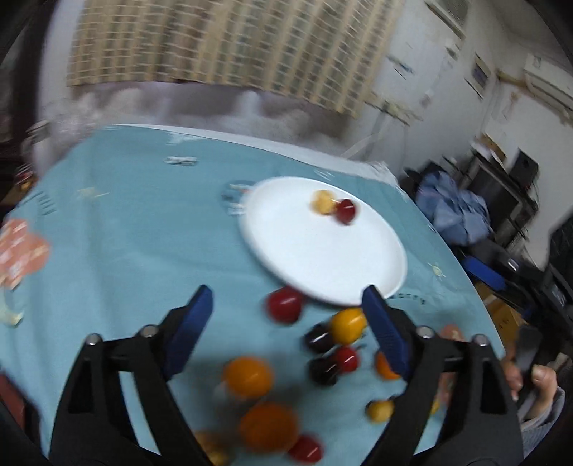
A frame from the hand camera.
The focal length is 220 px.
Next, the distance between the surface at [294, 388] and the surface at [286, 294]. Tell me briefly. Around 9.5 centimeters, point to point.
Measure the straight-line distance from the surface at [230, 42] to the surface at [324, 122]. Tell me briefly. Best guess: 60.5 centimeters.
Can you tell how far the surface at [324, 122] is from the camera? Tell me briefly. Approximately 100.8 centimeters.
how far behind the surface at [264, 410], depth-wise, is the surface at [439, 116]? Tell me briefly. 88.8 centimeters farther.
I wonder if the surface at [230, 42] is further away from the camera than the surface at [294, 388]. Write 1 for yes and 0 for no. 1
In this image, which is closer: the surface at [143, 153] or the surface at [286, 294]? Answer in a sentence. The surface at [286, 294] is nearer the lens.
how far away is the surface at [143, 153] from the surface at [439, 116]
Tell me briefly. Close to 151.0 centimeters.
